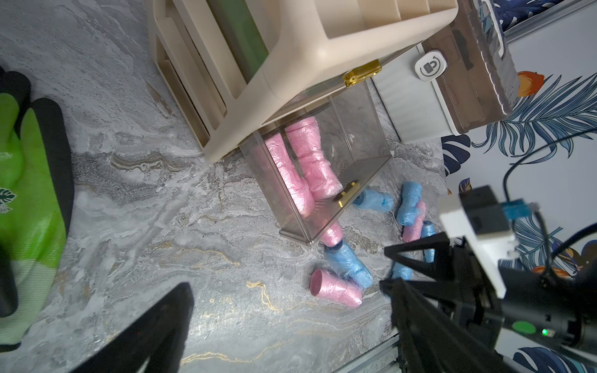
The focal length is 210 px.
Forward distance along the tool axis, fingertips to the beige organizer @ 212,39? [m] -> 0.115
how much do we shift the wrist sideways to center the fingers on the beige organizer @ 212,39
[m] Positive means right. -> -0.059
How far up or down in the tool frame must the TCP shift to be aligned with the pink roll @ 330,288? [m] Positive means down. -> 0.231
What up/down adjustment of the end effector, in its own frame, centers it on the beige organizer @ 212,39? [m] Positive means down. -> -0.103
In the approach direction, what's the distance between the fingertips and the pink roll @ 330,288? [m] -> 0.174
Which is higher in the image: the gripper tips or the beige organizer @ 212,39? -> the beige organizer @ 212,39
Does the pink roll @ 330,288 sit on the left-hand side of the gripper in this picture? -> no
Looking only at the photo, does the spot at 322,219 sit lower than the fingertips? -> no
